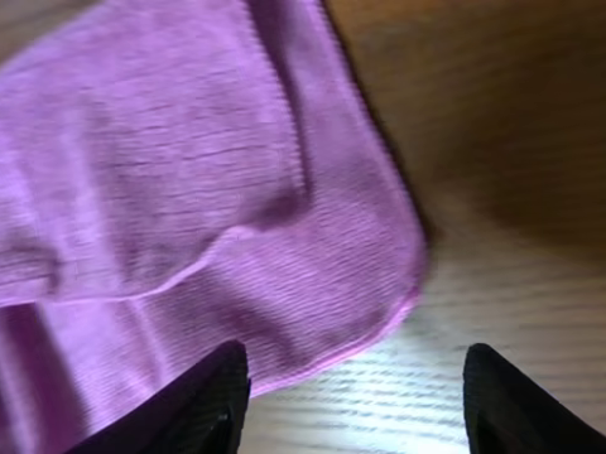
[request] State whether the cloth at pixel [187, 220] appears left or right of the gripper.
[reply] Left
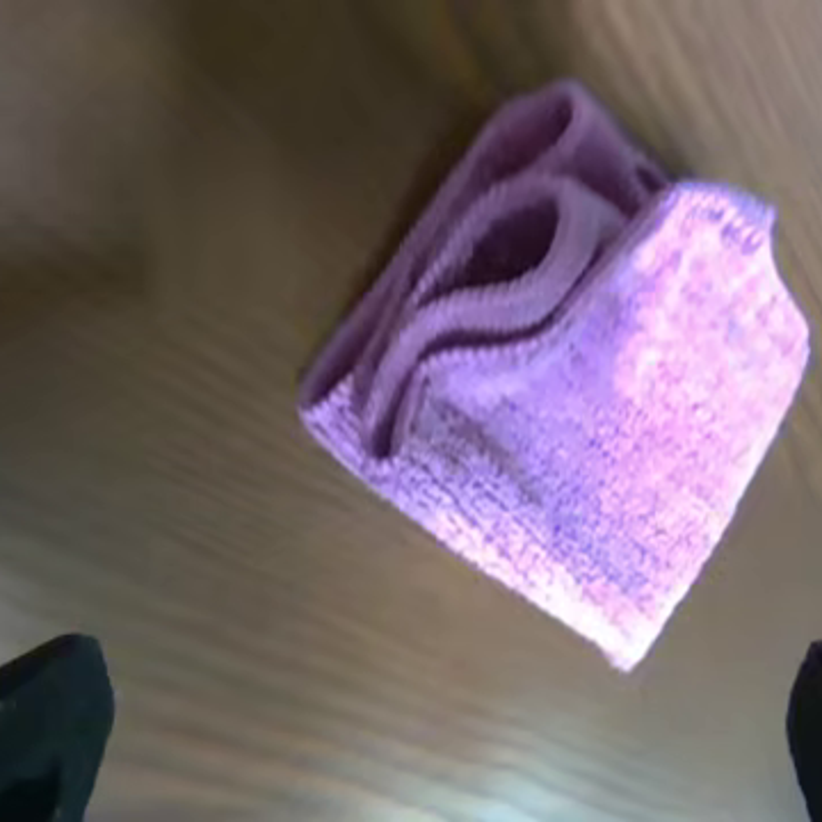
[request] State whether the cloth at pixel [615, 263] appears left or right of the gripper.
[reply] Right
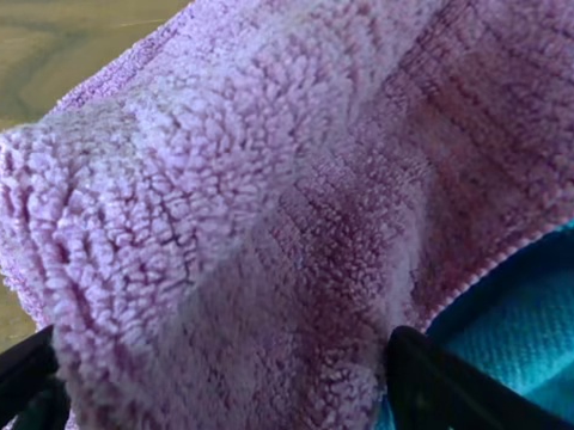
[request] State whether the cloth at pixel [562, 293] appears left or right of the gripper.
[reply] Right
